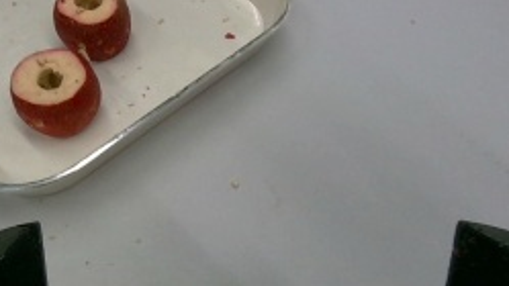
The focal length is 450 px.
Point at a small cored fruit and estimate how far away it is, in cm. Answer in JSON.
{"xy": [56, 88], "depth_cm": 15.1}
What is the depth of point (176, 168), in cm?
16.5
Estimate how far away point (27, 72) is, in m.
0.154
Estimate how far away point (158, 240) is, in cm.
15.3
